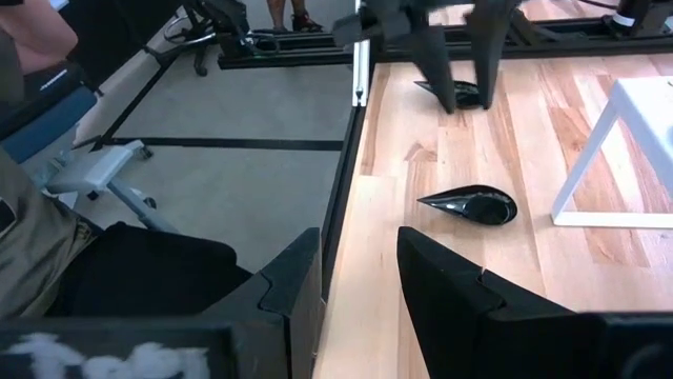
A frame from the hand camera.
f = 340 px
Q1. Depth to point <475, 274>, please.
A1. About 76 millimetres

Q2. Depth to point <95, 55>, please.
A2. About 2115 millimetres

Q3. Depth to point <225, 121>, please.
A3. About 1849 millimetres

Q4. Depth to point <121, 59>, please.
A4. About 2281 millimetres

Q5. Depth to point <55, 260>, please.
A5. About 562 millimetres

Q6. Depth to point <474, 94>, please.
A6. About 444 millimetres

